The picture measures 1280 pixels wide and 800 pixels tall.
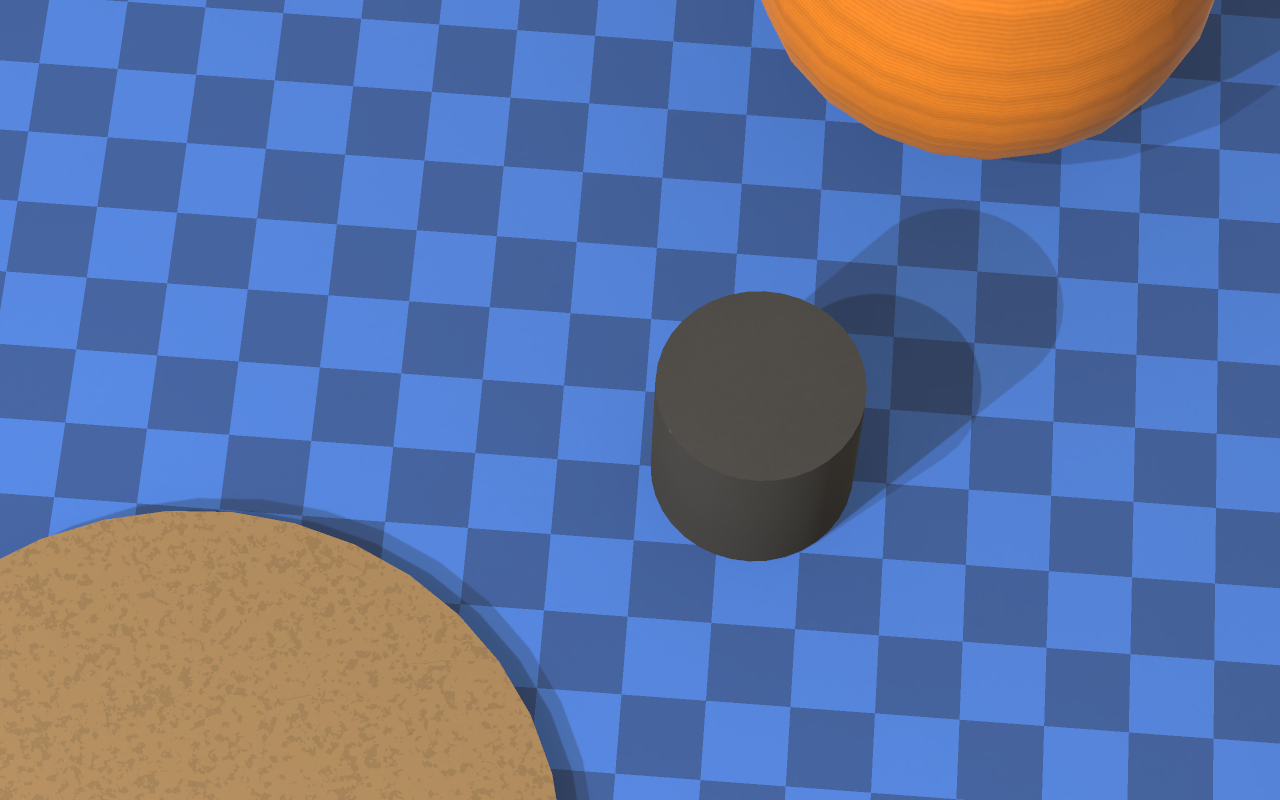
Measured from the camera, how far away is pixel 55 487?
1.817 ft

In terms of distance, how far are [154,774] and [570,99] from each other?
11.7 cm

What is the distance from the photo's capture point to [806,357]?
0.536 meters

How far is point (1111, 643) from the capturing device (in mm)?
547

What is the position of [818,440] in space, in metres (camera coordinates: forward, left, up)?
(0.531, -0.023, -0.005)

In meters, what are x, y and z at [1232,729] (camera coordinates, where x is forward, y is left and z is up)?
(0.542, -0.078, -0.044)

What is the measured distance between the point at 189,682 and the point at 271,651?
0.011m

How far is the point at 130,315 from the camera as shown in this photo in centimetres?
56.6

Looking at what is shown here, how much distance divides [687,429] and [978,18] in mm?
65

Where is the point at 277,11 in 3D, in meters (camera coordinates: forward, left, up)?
(0.588, 0.052, 0.056)

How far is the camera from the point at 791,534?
545 millimetres

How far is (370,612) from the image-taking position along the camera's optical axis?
1.780 feet

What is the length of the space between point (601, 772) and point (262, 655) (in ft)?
0.155

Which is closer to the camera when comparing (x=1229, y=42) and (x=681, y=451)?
(x=681, y=451)

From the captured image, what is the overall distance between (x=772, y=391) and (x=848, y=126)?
0.203 ft

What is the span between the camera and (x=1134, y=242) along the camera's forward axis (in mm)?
574

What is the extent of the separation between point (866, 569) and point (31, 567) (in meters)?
0.111

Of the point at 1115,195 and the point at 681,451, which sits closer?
the point at 681,451

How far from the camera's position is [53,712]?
1.756 ft

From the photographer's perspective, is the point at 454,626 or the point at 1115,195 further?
the point at 1115,195

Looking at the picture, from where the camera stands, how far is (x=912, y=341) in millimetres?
566
